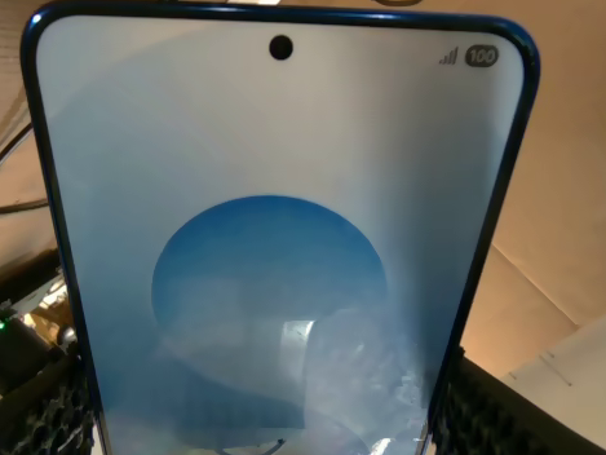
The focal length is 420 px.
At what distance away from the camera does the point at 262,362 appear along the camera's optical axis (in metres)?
0.090

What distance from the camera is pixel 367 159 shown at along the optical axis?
7.3 cm

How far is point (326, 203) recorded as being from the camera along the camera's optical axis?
0.076 m

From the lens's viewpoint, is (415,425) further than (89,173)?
Yes

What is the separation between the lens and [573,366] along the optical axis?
274.0 cm

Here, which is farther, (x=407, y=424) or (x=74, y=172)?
(x=407, y=424)

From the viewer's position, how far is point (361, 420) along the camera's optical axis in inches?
3.85

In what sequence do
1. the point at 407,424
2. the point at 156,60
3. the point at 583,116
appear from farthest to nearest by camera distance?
1. the point at 583,116
2. the point at 407,424
3. the point at 156,60

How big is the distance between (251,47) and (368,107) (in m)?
0.021

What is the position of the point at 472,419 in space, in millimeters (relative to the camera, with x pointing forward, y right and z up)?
(86, 34, -38)

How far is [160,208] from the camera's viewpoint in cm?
7.5

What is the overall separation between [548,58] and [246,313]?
0.791 meters

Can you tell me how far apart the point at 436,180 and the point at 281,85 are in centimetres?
3.2

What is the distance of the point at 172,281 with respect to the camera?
0.264 ft

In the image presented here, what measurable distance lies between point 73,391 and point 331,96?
0.079 m

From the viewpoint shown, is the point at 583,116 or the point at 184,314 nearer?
the point at 184,314

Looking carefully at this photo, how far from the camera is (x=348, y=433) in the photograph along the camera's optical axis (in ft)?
0.326

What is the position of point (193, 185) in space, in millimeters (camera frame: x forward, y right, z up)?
(73, -20, 7)

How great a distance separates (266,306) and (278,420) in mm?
31

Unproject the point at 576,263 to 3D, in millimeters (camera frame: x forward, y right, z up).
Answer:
(791, 491, -64)

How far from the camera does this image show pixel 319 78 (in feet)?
0.221

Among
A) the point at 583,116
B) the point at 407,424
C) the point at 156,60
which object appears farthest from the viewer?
the point at 583,116
